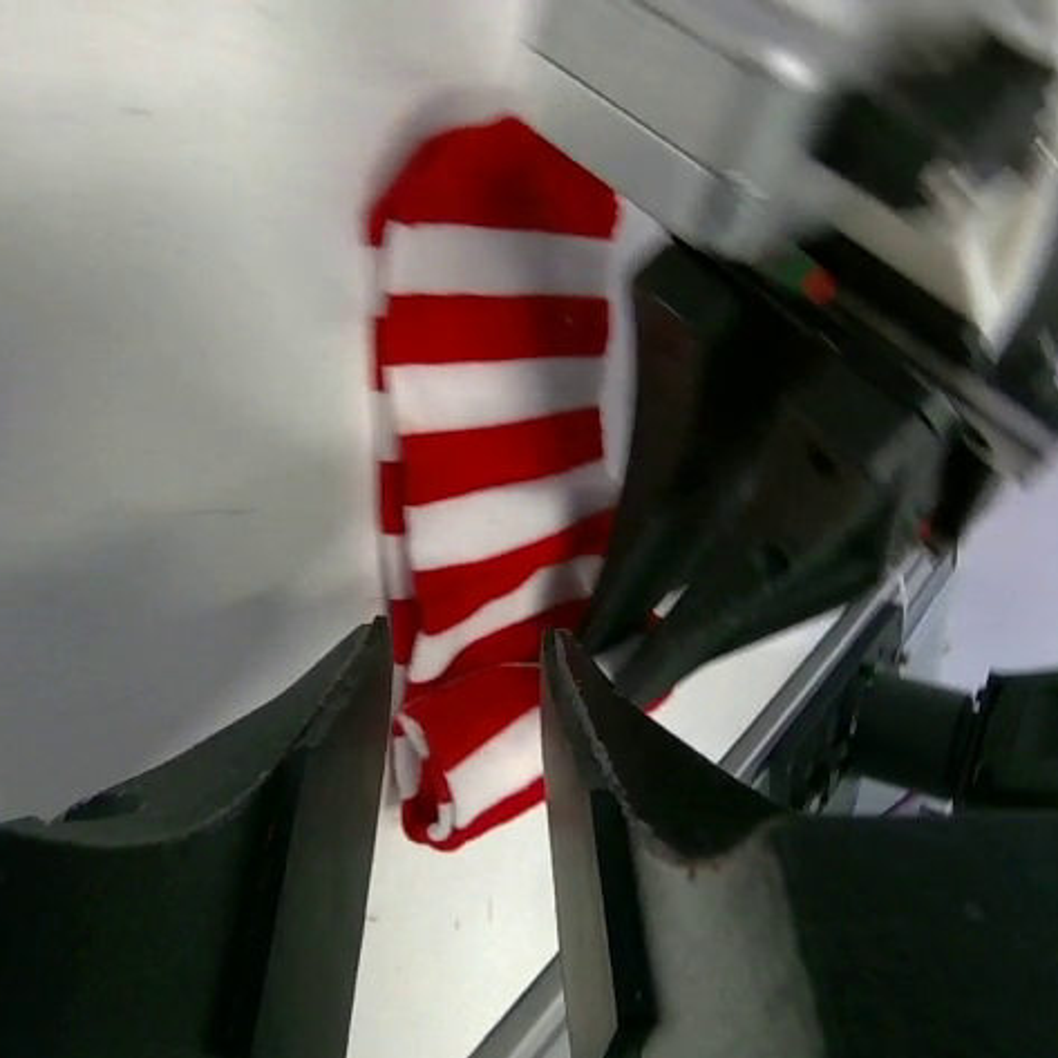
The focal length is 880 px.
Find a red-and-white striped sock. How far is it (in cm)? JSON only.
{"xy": [493, 233], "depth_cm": 20.5}
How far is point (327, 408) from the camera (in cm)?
18.1
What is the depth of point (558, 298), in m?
0.22
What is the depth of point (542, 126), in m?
0.12
